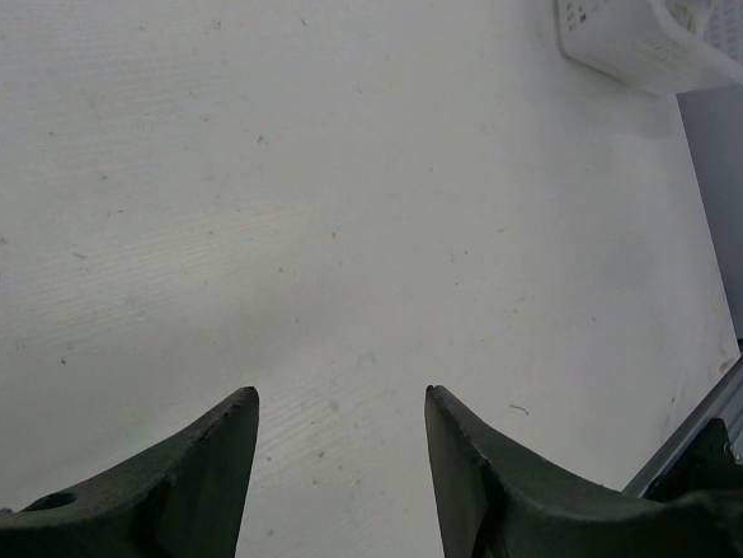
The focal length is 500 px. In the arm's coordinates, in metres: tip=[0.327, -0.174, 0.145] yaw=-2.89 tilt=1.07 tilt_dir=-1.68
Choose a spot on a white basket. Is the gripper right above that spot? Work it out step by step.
White basket: pixel (629, 38)
Going straight down, the gripper lands at: (213, 381)
Error right in the picture ≈ 0.321 m
Error up in the picture ≈ 0.286 m
Picture right, in the arm's axes = (cos(yaw), sin(yaw)) = (cos(-2.89), sin(-2.89)) = (-0.969, -0.249)
Picture up, in the arm's axes = (-sin(yaw), cos(yaw)) = (0.249, -0.969)
Move = error right * picture right + error up * picture up = 0.321 * (-0.969, -0.249) + 0.286 * (0.249, -0.969) = (-0.240, -0.357) m
Goal = tip + move = (0.327, -0.174) + (-0.240, -0.357) = (0.087, -0.531) m
Distance to move = sqrt((-0.240)^2 + (-0.357)^2) = 0.430 m
Lined up (within 0.02 m)? 0.430 >= 0.02, so no
